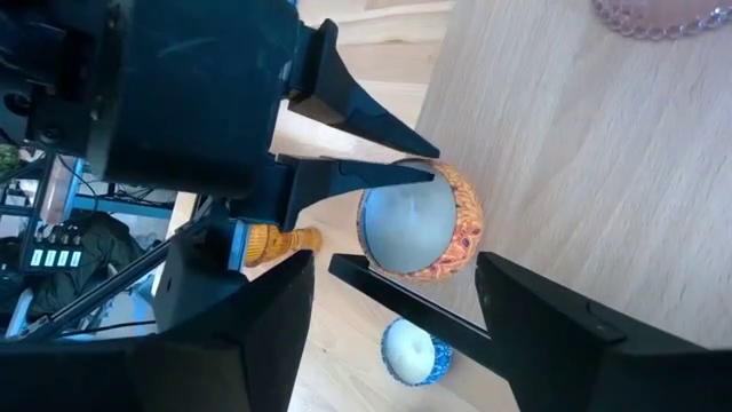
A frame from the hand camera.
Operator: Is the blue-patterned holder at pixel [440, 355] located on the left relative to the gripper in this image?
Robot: Nope.
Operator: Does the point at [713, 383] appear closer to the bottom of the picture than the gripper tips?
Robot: Yep.
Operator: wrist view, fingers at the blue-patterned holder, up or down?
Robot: Needs to go down.
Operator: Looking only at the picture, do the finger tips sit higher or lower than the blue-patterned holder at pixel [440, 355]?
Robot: The finger tips are higher in the picture.
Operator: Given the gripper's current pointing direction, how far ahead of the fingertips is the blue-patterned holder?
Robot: The blue-patterned holder: 0.159 metres.
